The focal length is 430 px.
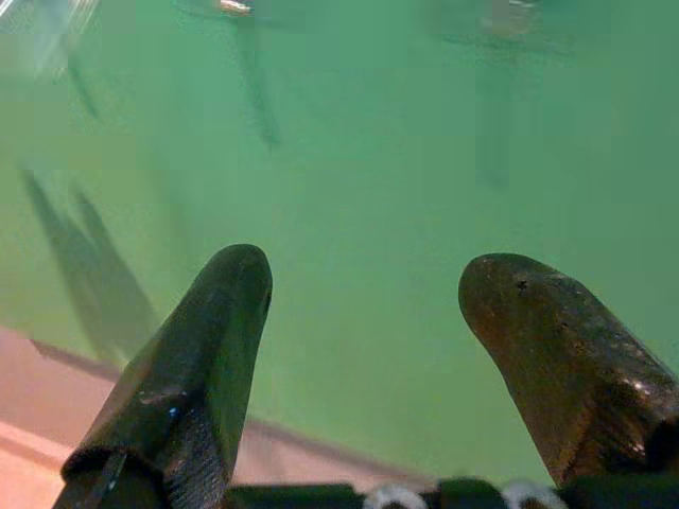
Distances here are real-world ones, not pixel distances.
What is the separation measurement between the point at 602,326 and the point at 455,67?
136 mm

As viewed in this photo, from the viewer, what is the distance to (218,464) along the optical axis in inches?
2.63

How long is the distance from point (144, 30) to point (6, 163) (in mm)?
175

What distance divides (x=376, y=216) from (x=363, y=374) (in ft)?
0.426

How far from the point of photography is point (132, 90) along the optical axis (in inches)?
8.94

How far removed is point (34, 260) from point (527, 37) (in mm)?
401

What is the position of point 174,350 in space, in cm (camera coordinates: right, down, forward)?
(-2.4, 1.5, 6.2)

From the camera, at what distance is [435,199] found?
208 millimetres

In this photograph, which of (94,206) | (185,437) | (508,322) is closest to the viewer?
(185,437)

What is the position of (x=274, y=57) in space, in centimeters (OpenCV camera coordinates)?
(-3.0, -8.6, 19.3)

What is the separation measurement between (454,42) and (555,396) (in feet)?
0.467

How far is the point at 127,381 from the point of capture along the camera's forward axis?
61mm

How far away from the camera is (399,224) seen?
0.222m

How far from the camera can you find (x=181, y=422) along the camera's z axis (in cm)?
5.7

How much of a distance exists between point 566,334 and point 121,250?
317mm

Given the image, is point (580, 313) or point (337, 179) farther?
point (337, 179)

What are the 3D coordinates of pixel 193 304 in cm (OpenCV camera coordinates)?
(-2.4, 0.9, 7.1)

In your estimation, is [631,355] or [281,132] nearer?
[631,355]

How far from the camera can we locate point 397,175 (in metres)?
0.207

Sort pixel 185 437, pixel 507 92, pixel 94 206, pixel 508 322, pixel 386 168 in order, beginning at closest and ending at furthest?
pixel 185 437, pixel 508 322, pixel 507 92, pixel 386 168, pixel 94 206

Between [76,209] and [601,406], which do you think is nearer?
[601,406]

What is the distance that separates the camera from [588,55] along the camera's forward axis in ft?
0.506

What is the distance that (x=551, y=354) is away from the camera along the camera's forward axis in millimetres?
70
